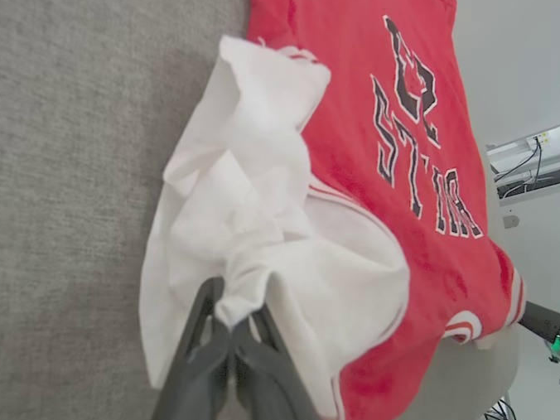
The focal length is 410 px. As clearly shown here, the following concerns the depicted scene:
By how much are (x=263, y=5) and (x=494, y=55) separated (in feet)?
3.418

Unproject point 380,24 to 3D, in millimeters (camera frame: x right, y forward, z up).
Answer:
(63, 272, 117)

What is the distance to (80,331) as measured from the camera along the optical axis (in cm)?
10.0

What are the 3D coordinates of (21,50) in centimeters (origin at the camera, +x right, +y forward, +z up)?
(-6.4, 9.6, 4.0)

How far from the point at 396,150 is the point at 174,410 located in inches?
8.80

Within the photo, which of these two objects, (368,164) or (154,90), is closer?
(154,90)

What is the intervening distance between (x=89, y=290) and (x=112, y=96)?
5.5cm

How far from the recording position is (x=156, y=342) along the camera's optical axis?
4.40 inches

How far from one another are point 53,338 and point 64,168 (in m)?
0.043

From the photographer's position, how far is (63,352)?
96mm

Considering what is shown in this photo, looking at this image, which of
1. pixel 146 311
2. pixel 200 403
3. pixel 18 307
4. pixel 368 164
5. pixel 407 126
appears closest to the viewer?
pixel 200 403

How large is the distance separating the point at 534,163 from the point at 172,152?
1591mm

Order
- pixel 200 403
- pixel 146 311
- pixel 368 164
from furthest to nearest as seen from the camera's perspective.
pixel 368 164 > pixel 146 311 > pixel 200 403

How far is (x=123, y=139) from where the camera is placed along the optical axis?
0.376ft

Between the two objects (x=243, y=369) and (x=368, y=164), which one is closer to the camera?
(x=243, y=369)

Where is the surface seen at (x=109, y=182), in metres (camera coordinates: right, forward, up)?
(-0.047, 0.110, 0.008)

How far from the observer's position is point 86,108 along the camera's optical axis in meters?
0.107

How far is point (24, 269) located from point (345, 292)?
3.34 inches

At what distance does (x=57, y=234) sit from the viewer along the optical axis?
0.319ft

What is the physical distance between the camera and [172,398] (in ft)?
0.208

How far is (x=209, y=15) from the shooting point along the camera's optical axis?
5.94 inches

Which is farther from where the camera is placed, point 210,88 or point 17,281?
point 210,88

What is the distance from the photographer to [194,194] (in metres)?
0.104
